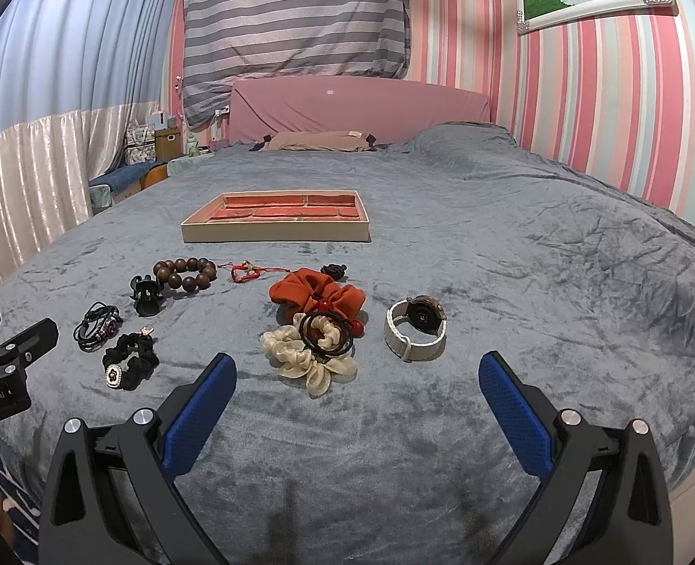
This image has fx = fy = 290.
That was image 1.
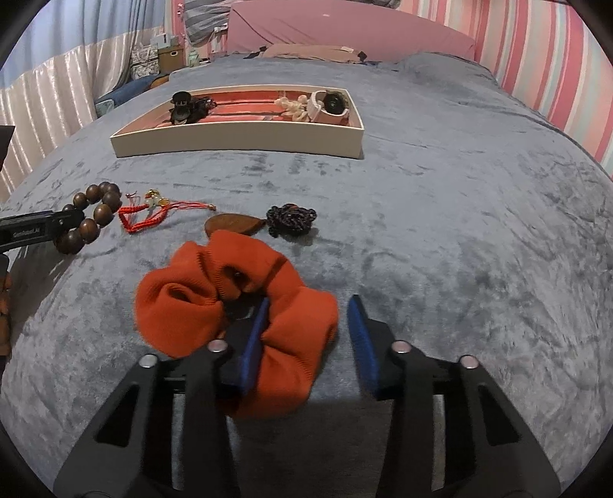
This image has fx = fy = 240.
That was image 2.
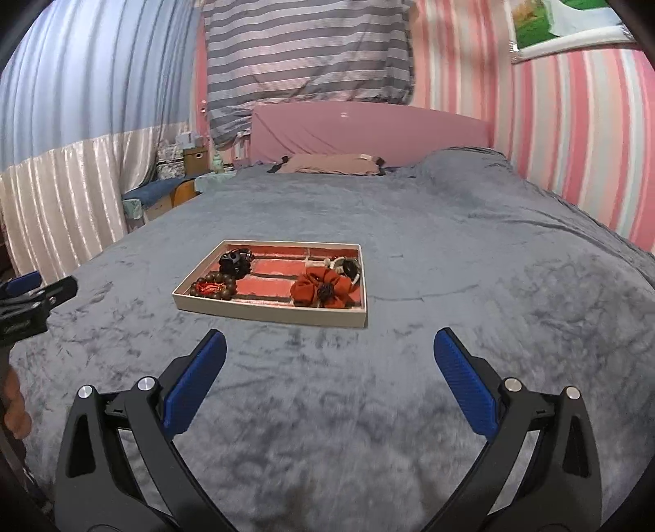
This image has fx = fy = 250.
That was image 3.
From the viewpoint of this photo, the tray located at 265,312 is 0.369 meters away.
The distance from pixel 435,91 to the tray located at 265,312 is 2.158 meters.
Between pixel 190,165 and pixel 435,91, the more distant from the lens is pixel 190,165.
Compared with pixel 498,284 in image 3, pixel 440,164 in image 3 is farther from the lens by 0.994 meters.
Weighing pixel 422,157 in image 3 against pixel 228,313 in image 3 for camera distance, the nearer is pixel 228,313 in image 3.
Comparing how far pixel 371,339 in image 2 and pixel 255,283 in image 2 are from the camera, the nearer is pixel 371,339 in image 2.
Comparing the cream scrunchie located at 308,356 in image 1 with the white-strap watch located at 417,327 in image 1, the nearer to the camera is the cream scrunchie.
